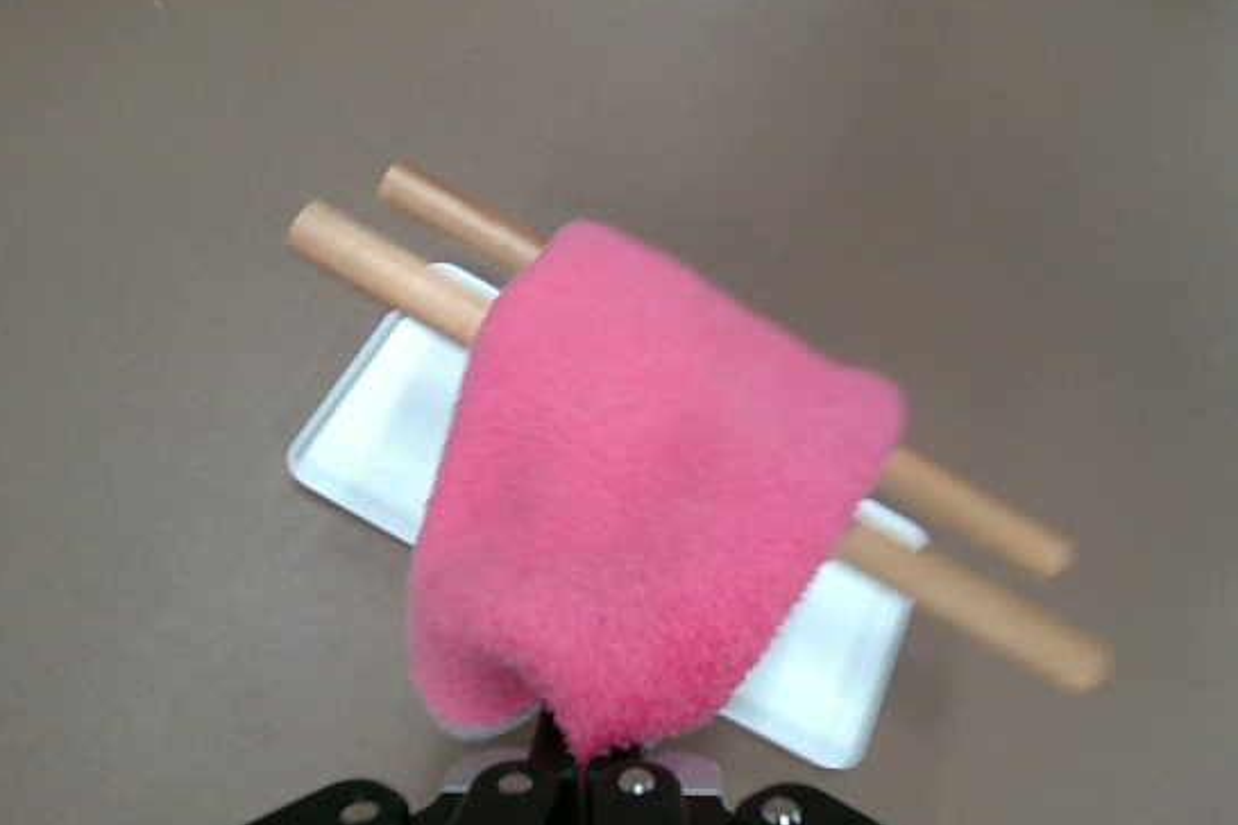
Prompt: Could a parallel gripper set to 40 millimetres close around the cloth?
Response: Nope

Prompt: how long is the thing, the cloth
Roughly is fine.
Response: Approx. 100 millimetres

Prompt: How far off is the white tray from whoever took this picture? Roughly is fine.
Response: Approx. 332 millimetres

